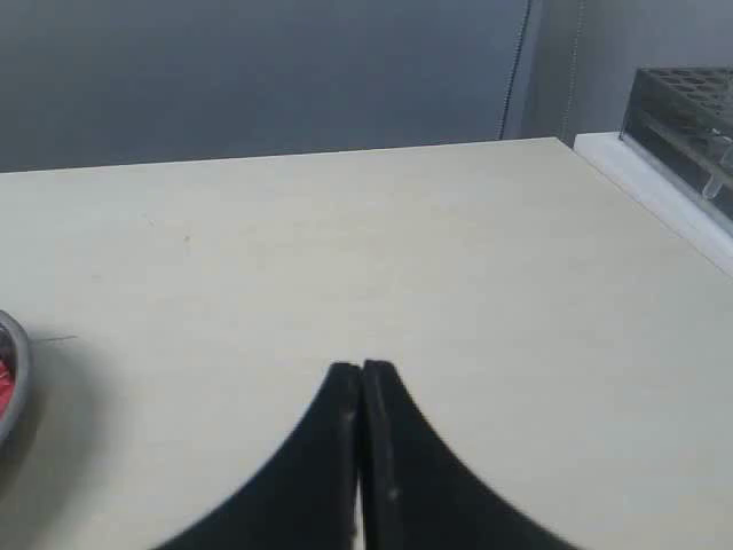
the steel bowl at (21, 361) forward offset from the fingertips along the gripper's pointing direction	7 inches
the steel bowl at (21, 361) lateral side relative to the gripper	left
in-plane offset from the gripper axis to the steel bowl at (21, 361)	left 8 inches; down 4 inches
